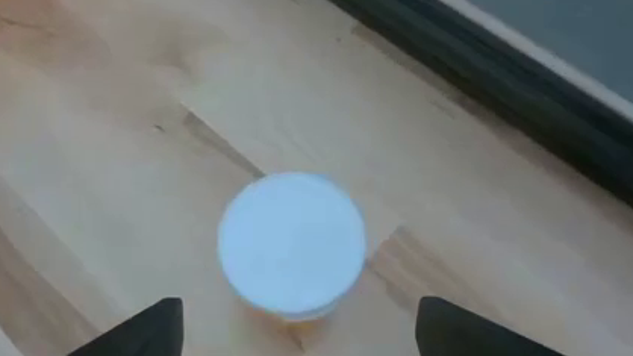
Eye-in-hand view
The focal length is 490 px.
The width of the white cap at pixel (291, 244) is 4.6 cm.
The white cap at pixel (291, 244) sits 14.9 cm from the camera.
